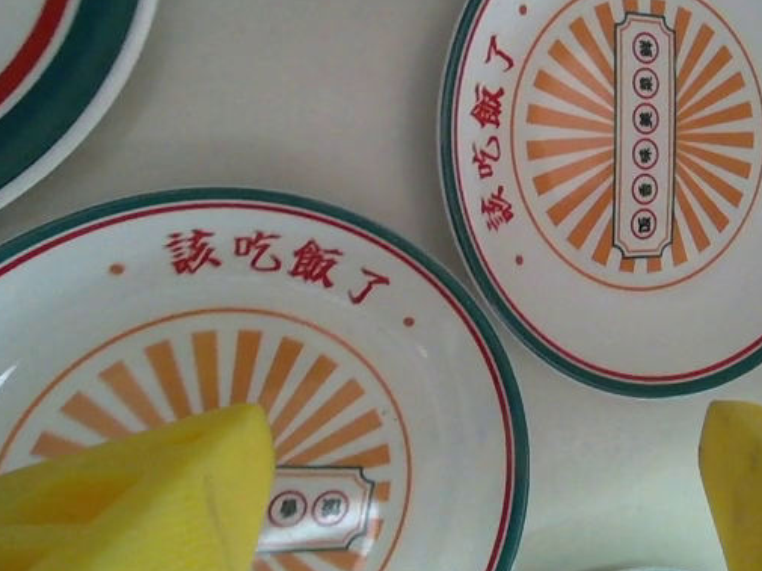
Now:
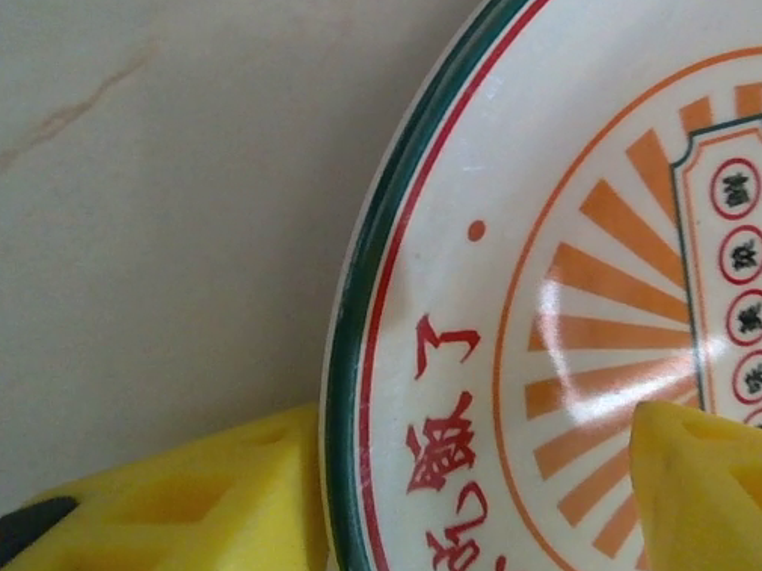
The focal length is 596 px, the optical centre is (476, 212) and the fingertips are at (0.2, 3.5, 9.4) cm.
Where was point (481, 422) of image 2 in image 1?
[505, 108]
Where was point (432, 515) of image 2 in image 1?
[477, 137]
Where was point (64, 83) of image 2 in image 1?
out of view
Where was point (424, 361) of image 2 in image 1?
[489, 57]
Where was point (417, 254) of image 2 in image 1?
[498, 2]
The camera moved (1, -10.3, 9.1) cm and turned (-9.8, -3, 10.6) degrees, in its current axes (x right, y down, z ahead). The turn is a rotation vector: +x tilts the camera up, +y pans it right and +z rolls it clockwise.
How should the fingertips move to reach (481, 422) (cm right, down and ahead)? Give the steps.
Same point in image 1: (505, 108)
Lens distortion: small
Without the rotation = (505, 108) rotated by (9.8, 3, -10.6) degrees = (508, -8)
Shift in y = -8 - 422 = -430 px
Pixels from centre = -8 - 212 = -220 px
Depth = (focal length · move down - pixels from centre · move ahead) / shift = (596 · (-10.3) - (-220) · 9.1) / (-430) = (-6138.8 - (-2002)) / (-430) = -4136.8 / (-430) = 9.6 cm
Right of the camera = (x - centre x) · depth / focal length = (481 - 476) · 9.6 / 596 = 0.1 cm
Down from the camera = (y - centre y) · depth / focal length = (422 - 212) · 9.6 / 596 = 3.4 cm
Offset = (right, down, depth) - fingertips = (0.1, 3.4, 9.6) - (0.2, 3.5, 9.4) = (-0.1, -0.1, 0.2) cm
Is that point where the fingertips would close? yes
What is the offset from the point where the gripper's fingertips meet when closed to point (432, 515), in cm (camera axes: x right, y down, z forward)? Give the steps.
Same point in image 1: (477, 137)
Lens distortion: small
Without the rotation = (477, 137) rotated by (9.8, 3, -10.6) degrees = (485, 29)
Shift in y = 29 - 515 = -486 px
Pixels from centre = 29 - 212 = -183 px
Depth = (focal length · move down - pixels from centre · move ahead) / shift = (596 · (-10.3) - (-183) · 9.1) / (-486) = (-6138.8 - (-1665.3)) / (-486) = -4473.5 / (-486) = 9.2 cm
Right of the camera = (x - centre x) · depth / focal length = (432 - 476) · 9.2 / 596 = -0.7 cm
Down from the camera = (y - centre y) · depth / focal length = (515 - 212) · 9.2 / 596 = 4.7 cm
Offset = (right, down, depth) - fingertips = (-0.7, 4.7, 9.2) - (0.2, 3.5, 9.4) = (-0.9, 1.2, -0.2) cm
Is that point where the fingertips would close? maybe
